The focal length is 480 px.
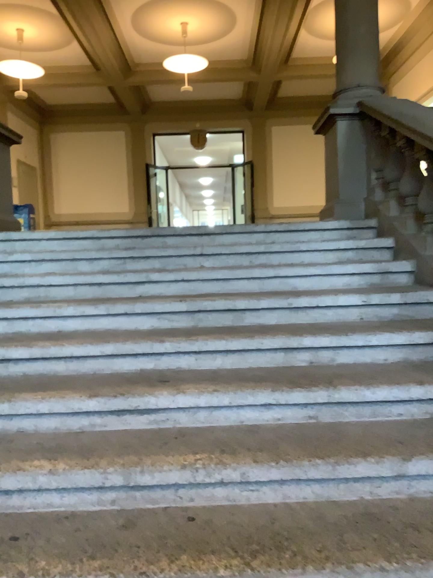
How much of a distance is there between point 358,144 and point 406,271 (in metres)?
1.43

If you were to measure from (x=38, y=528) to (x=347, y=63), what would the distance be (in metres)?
3.92

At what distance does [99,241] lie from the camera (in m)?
3.57

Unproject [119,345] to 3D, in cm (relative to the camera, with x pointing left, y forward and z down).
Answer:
(46, 232, 30)

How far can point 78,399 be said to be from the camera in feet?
6.42

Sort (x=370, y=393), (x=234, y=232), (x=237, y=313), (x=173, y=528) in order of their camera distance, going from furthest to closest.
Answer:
(x=234, y=232) → (x=237, y=313) → (x=370, y=393) → (x=173, y=528)

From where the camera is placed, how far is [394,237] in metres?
3.25

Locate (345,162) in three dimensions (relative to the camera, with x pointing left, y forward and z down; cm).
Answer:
(-106, 398, -99)

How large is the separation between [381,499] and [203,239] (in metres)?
2.24

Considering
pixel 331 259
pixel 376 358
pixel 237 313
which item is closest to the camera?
pixel 376 358

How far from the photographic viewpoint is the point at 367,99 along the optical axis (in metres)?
3.36

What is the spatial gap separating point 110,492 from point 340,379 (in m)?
0.99

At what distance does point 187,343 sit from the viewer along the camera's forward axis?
7.65 ft

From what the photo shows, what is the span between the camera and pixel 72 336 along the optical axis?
94.3 inches

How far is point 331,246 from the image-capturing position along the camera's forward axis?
317 centimetres

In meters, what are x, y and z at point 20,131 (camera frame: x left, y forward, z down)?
(1.84, 4.55, -1.43)

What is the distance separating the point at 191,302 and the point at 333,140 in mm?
2196

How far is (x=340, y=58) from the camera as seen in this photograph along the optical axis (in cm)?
403

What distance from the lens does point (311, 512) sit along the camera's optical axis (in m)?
1.53

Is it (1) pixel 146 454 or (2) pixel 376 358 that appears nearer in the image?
(1) pixel 146 454

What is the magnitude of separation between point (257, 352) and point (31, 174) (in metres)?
3.61

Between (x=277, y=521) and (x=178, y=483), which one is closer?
(x=277, y=521)

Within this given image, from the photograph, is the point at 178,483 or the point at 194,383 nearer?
the point at 178,483
